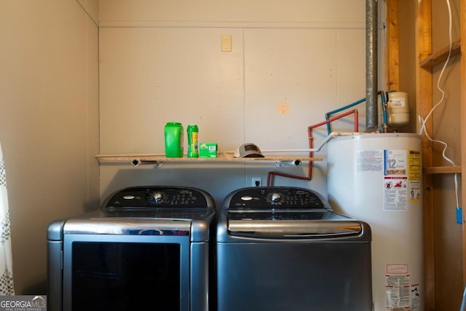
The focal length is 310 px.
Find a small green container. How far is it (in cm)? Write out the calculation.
Location: (173, 140)
Opposite edges: (173, 122), (174, 156)
Size in the image = sqrt((174 - 173)**2 + (156 - 122)**2) = 34 px
Actual size ~ 18.2 cm
Distance = focal length * actual size / size in the image = 310 * 18.2 / 34 = 165.9 cm
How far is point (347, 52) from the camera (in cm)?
201.6
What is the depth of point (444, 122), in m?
1.631
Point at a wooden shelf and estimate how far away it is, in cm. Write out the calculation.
Location: (198, 160)
Opposite edges: (95, 156), (320, 158)
Size in the image = sqrt((320 - 95)**2 + (158 - 156)**2) = 225 px
Actual size ~ 122.3 cm
Distance = focal length * actual size / size in the image = 310 * 122.3 / 225 = 168.5 cm
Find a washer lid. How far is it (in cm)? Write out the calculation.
Location: (291, 224)
Opposite edges: (227, 221), (361, 226)
Size in the image = sqrt((361 - 227)**2 + (226 - 221)**2) = 134 px
Actual size ~ 54.8 cm
Distance = focal length * actual size / size in the image = 310 * 54.8 / 134 = 126.8 cm
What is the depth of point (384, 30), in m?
2.015
